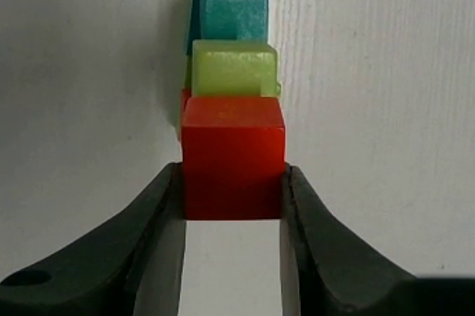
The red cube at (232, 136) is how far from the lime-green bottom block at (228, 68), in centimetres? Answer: I get 3.4 cm.
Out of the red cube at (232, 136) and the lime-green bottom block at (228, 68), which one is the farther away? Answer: The lime-green bottom block is the more distant one.
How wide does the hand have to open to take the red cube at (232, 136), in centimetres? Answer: Around 2.5 cm, I'd say.
